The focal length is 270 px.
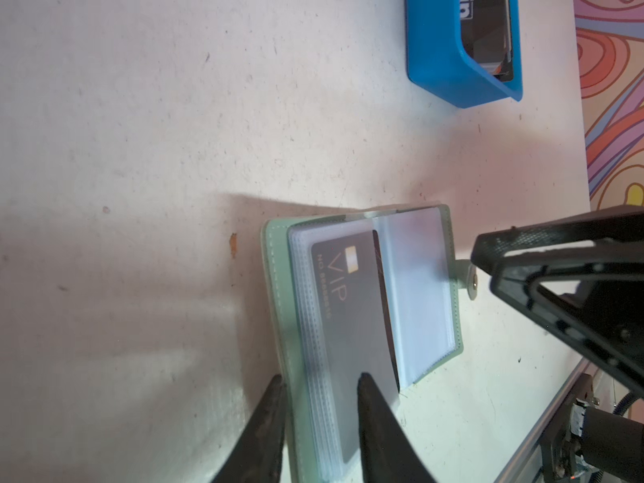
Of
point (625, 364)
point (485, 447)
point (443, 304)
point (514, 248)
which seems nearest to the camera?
point (625, 364)

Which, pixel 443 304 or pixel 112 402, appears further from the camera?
pixel 443 304

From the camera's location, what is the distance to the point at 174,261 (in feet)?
0.323

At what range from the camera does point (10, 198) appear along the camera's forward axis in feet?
0.247

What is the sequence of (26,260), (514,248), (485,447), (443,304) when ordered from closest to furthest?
(26,260) → (514,248) → (443,304) → (485,447)

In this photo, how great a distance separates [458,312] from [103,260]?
0.209 meters

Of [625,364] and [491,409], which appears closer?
[625,364]

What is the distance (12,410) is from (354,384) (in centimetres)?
11.3

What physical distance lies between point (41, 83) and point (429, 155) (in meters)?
0.198

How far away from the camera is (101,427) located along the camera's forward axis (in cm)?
8.7

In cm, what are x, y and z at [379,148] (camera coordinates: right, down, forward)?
(3.5, -5.3, 16.3)

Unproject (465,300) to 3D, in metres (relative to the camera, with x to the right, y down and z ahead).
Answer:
(0.118, 0.045, 0.221)

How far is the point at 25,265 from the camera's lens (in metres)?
0.077

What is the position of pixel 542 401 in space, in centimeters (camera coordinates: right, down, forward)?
(25.7, 17.3, 31.5)

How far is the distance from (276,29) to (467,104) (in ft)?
0.536

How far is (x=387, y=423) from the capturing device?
0.070 meters

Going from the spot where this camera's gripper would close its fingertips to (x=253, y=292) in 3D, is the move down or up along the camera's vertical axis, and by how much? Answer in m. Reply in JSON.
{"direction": "up", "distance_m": 0.029}

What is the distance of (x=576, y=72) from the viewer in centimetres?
47.1

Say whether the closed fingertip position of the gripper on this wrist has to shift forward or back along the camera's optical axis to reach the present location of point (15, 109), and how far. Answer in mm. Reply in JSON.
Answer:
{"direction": "back", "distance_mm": 19}

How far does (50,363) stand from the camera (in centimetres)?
8.0

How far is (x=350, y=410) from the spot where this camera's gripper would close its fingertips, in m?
0.035

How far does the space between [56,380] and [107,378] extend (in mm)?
12

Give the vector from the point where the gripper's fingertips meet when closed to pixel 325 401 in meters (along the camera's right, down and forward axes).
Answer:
(0.002, 0.012, 0.017)

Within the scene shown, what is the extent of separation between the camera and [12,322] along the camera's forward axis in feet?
0.248

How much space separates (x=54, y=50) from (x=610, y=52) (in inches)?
32.13

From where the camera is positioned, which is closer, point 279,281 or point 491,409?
point 279,281

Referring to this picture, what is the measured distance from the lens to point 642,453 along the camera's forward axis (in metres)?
0.285
